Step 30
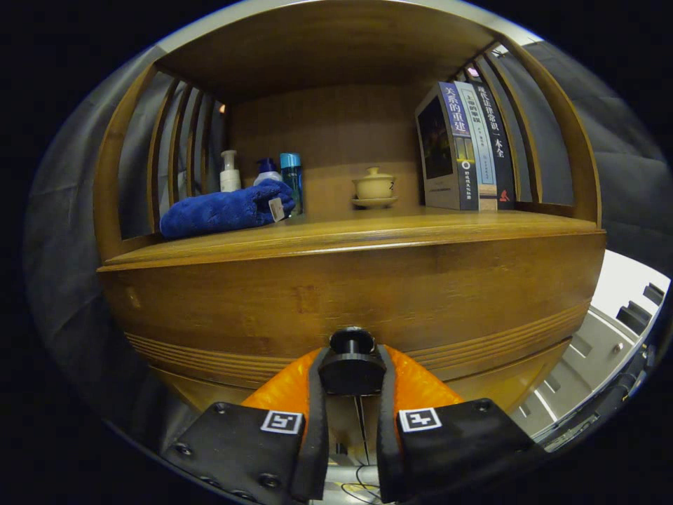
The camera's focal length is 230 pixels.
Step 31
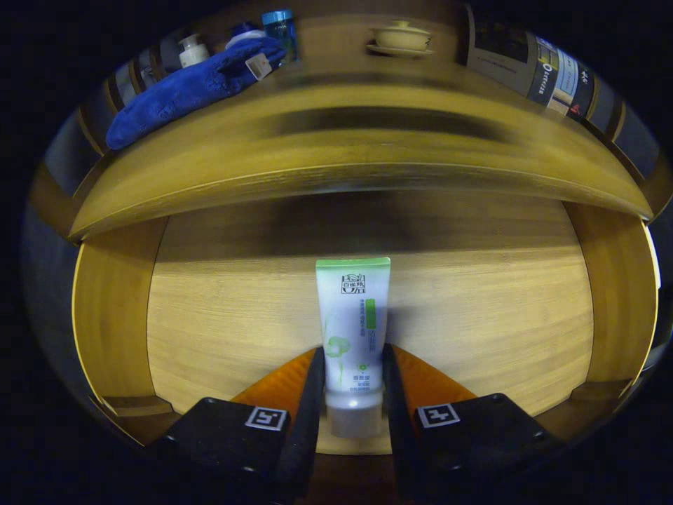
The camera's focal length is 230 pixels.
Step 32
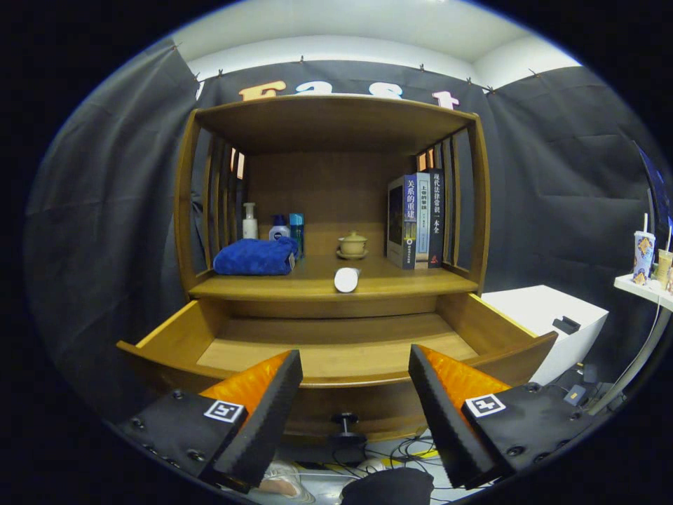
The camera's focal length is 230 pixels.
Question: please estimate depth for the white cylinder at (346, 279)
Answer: 0.366 m

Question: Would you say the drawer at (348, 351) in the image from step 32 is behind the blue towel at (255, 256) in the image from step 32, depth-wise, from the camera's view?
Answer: no

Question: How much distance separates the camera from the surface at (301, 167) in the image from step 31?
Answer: 0.071 m

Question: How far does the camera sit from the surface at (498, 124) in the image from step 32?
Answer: 0.959 m

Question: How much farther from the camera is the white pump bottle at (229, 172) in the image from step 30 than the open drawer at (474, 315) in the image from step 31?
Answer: 0.288 m

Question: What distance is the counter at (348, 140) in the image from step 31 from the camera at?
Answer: 0.074 m

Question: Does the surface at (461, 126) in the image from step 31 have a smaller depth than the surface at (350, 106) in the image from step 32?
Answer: yes

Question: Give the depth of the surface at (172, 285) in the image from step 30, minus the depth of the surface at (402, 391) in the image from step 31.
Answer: 0.062 m

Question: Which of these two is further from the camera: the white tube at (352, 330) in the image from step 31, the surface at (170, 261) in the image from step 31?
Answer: the surface at (170, 261) in the image from step 31

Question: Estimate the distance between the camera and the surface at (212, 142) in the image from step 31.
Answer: 0.089 m

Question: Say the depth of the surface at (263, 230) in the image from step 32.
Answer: 0.715 m

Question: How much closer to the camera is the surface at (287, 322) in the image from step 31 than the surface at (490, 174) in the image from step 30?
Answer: 0.091 m

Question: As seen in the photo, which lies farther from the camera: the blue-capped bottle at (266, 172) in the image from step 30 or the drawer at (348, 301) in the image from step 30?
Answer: the blue-capped bottle

